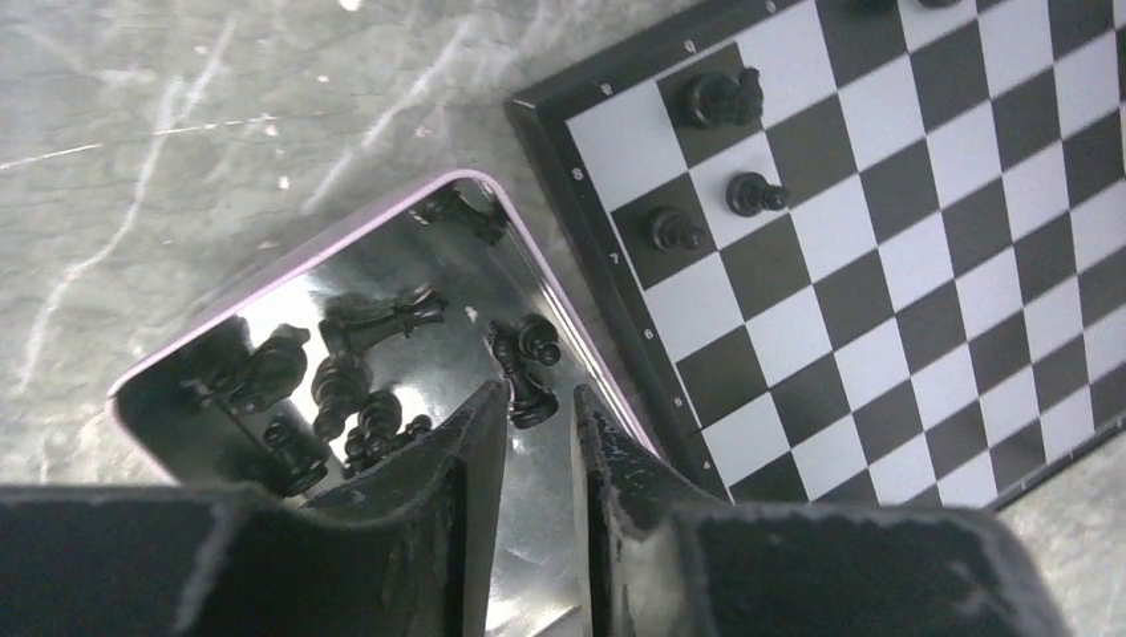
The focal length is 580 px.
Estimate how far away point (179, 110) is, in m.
0.17
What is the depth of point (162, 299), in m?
0.18
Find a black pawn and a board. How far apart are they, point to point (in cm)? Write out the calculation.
Black pawn: at (752, 195), depth ~ 20.0 cm
Board: at (874, 351), depth ~ 24.0 cm
Difference in the image plane ~ 8.6 cm
Depth difference = 24.0 - 20.0 = 4.0 cm
Straight-line distance = sqrt(difference in the image plane**2 + depth difference**2) = sqrt(8.6**2 + 4.0**2) = 9.5 cm
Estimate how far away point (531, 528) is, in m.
0.24
